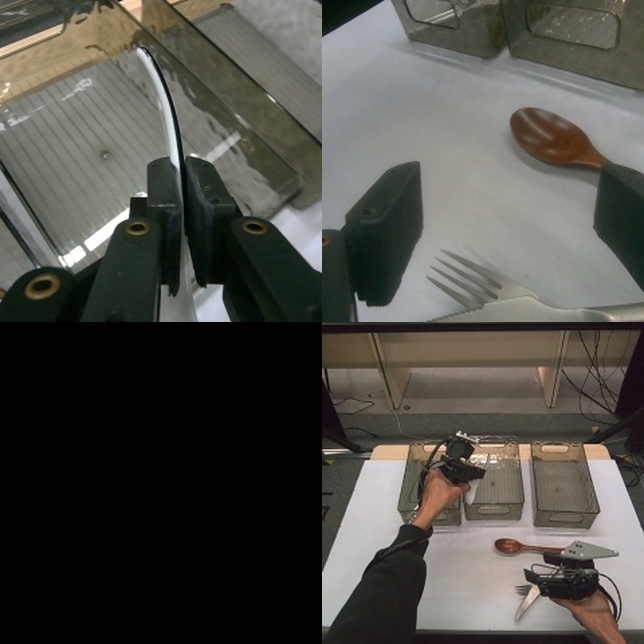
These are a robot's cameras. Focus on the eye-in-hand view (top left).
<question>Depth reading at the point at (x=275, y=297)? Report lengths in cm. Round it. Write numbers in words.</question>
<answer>Five centimetres</answer>
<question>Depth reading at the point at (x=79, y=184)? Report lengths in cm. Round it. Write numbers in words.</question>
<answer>Twenty-five centimetres</answer>
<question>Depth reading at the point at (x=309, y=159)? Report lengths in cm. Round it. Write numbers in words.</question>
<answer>Twenty-three centimetres</answer>
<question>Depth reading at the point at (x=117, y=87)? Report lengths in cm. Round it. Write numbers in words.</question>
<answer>Thirty-one centimetres</answer>
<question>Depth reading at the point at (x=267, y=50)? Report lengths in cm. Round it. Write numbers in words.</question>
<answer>Thirty-seven centimetres</answer>
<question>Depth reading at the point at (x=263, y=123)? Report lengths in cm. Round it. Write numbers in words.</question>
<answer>Twenty-four centimetres</answer>
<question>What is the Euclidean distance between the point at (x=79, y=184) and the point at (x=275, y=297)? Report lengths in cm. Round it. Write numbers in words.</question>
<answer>Twenty-two centimetres</answer>
